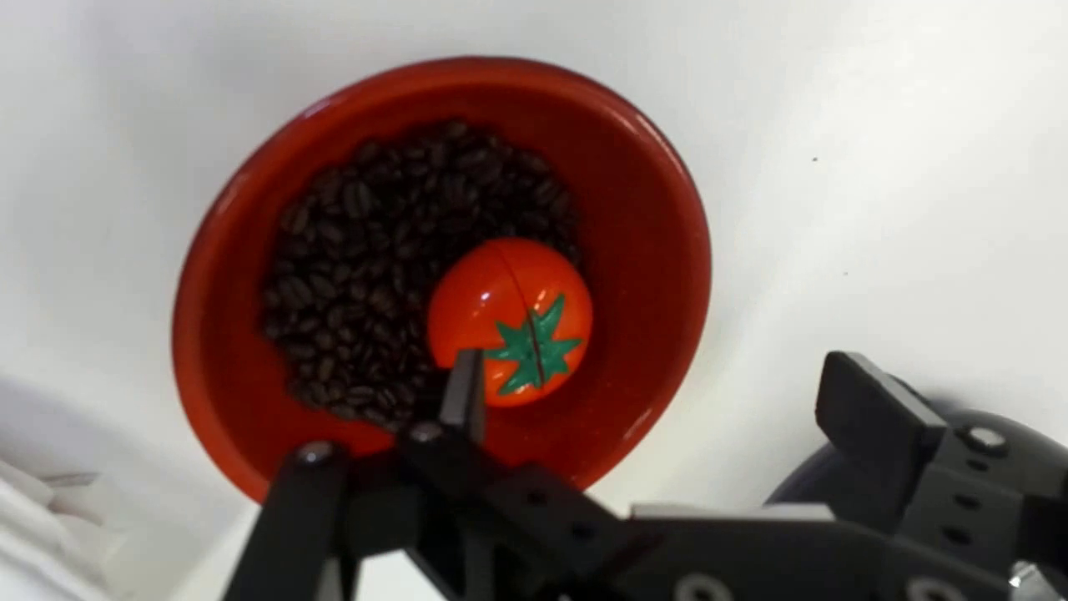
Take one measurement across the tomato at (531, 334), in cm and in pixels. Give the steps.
True size ~ 5.9 cm
Opposite edges: (448, 270), (577, 369)
Size in the image = sqrt((577 - 448)**2 + (369 - 270)**2) = 163 px
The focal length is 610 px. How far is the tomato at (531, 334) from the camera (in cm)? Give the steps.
Distance = focal length * true size / size in the image = 610 * 5.9 / 163 = 22.1 cm
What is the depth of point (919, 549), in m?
0.080
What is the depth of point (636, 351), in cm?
22.2
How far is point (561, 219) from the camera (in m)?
0.222
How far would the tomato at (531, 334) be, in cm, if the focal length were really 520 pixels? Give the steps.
Distance = focal length * true size / size in the image = 520 * 5.9 / 163 = 18.8 cm
